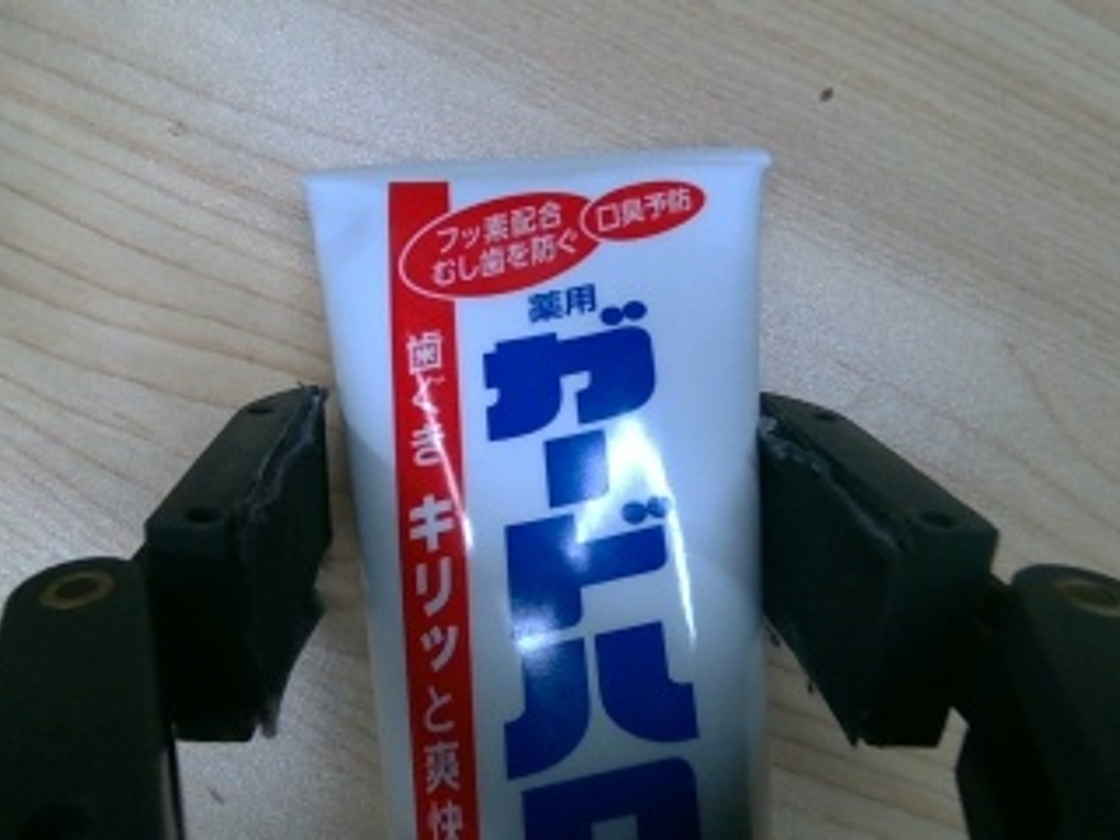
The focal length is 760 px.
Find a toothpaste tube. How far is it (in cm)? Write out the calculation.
Pixel: (540, 281)
Opposite edges: (355, 495), (754, 495)
Size in pixels = 754 − 355 = 399 px
Actual size ≈ 4.3 cm
Distance from the camera = focal length × actual size ÷ size in pixels = 760 × 4.3 ÷ 399 = 8.2 cm
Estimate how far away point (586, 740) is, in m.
0.077
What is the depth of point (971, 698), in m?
0.065
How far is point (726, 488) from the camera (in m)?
0.082
